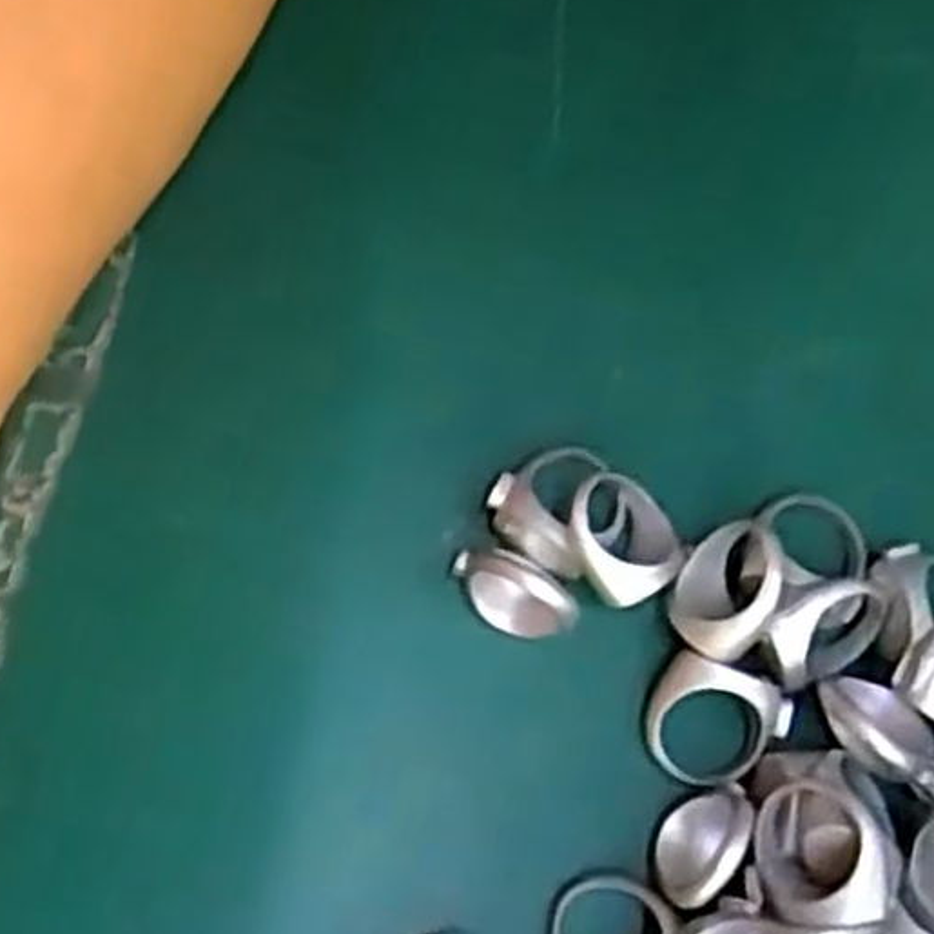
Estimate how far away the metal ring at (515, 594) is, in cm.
22.2
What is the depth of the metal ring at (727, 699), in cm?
21.9
